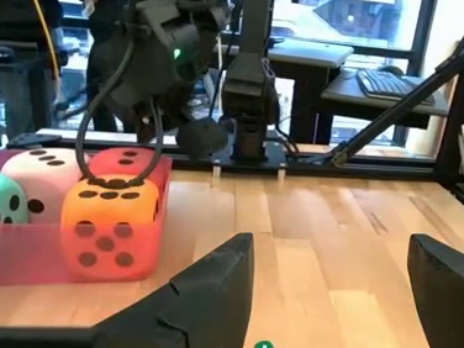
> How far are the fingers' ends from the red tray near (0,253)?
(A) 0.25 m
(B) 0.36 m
(B)
